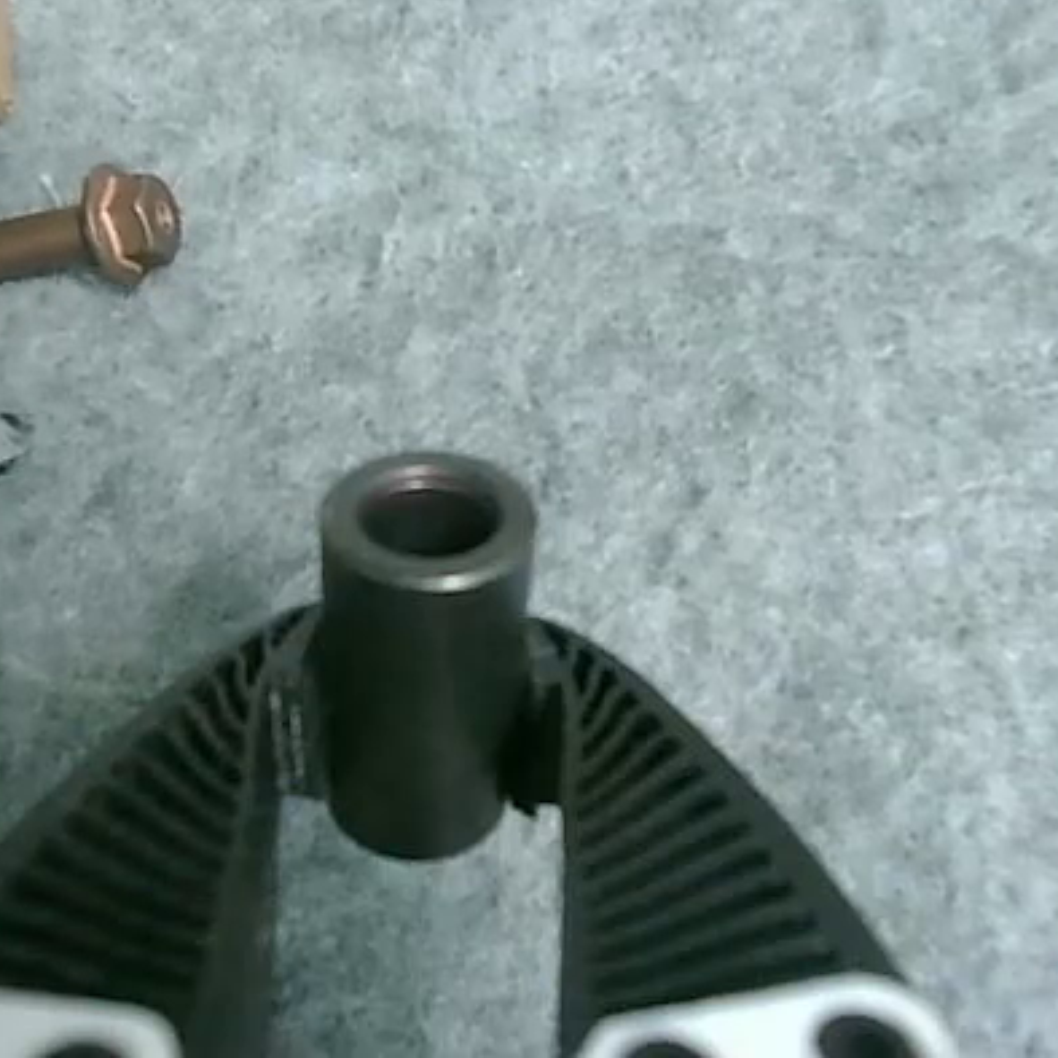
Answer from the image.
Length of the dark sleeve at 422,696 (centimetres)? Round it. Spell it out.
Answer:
Four centimetres.
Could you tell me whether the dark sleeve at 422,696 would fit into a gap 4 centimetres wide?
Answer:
Yes.
